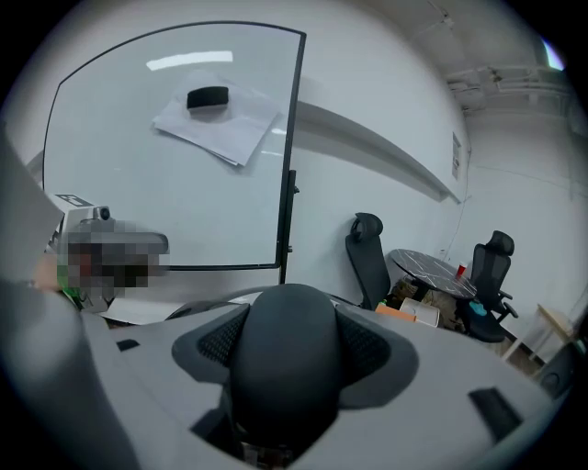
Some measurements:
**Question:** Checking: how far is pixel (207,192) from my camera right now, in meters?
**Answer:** Approx. 0.336 meters.

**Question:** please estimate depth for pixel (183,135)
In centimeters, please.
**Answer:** Approx. 25.7 centimeters.

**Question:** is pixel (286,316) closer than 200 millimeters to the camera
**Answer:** Yes.

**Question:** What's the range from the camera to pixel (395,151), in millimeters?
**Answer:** Approx. 692 millimeters.

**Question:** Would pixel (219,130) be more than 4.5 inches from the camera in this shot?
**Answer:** Yes.

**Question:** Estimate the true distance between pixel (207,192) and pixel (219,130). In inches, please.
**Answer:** Approx. 6.7 inches.

